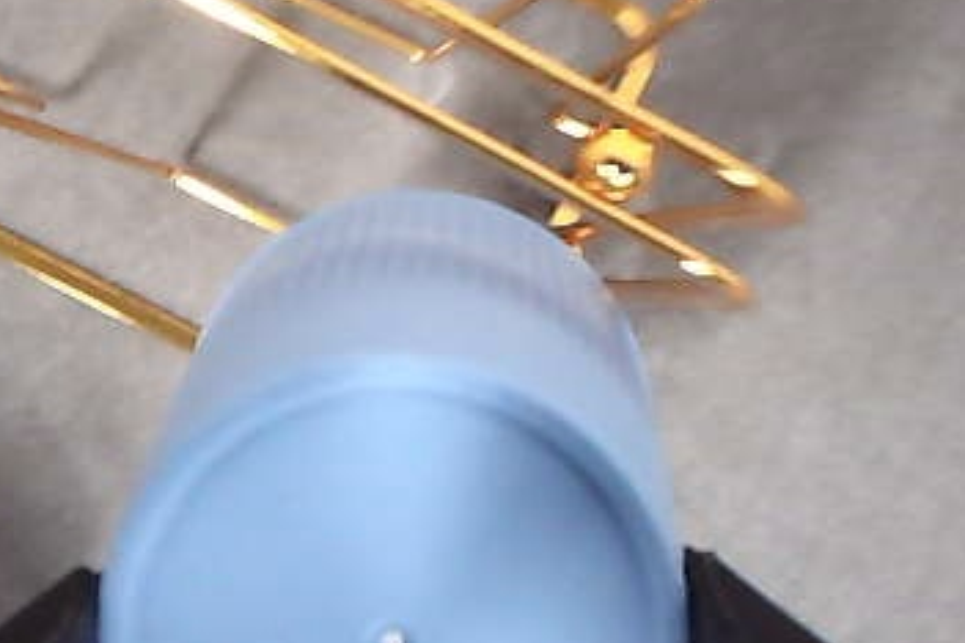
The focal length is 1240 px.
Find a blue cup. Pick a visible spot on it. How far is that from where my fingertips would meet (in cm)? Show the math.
Where the fingertips would meet: pixel (397, 604), depth ≈ 12.3 cm
Blue cup: pixel (394, 586), depth ≈ 11.3 cm
Forward = object depth − fingertip depth = 11.3 − 12.3 = -1.0 cm
Right of the fingertips ≈ 0.0 cm
Down from the fingertips ≈ -0.4 cm
Total distance = √(forward² + right² + down²) = √((-1.0)² + 0.0² + (-0.4)²) = 1.1 cm
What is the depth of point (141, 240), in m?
0.32
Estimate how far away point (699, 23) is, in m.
0.31
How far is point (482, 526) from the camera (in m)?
0.11
